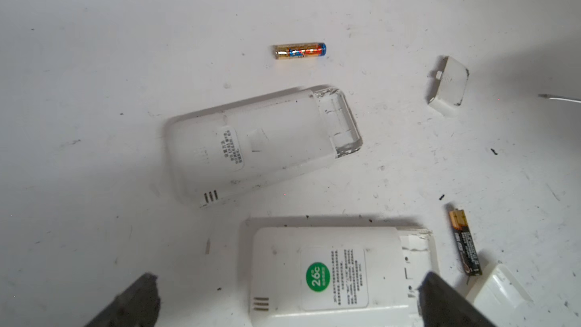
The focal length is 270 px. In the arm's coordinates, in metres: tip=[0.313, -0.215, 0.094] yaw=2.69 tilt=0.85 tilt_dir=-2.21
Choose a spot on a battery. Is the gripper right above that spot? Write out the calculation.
Battery: at (287, 51)
Where the gripper would land: (260, 269)
Error right in the picture: about 0.017 m
Error up in the picture: about 0.147 m
Picture right, in the arm's axes = (cos(yaw), sin(yaw)) = (cos(2.69), sin(2.69)) = (-0.900, 0.436)
Picture up, in the arm's axes = (-sin(yaw), cos(yaw)) = (-0.436, -0.900)
Move = error right * picture right + error up * picture up = 0.017 * (-0.900, 0.436) + 0.147 * (-0.436, -0.900) = (-0.079, -0.125) m
New position = tip + move = (0.313, -0.215) + (-0.079, -0.125) = (0.234, -0.340) m
Distance to move = sqrt((-0.079)^2 + (-0.125)^2) = 0.148 m
Lined up (within 0.02 m)? 0.148 >= 0.02, so no
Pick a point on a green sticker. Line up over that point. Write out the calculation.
Green sticker: at (317, 275)
Where the gripper would land: (260, 269)
Error right in the picture: about 0.033 m
Error up in the picture: about -0.004 m
Picture right, in the arm's axes = (cos(yaw), sin(yaw)) = (cos(2.69), sin(2.69)) = (-0.900, 0.436)
Picture up, in the arm's axes = (-sin(yaw), cos(yaw)) = (-0.436, -0.900)
Move = error right * picture right + error up * picture up = 0.033 * (-0.900, 0.436) + (-0.004) * (-0.436, -0.900) = (-0.028, 0.018) m
New position = tip + move = (0.313, -0.215) + (-0.028, 0.018) = (0.285, -0.197) m
Distance to move = sqrt((-0.028)^2 + 0.018^2) = 0.033 m
Lined up before the move (within 0.02 m)? 0.033 >= 0.02, so no
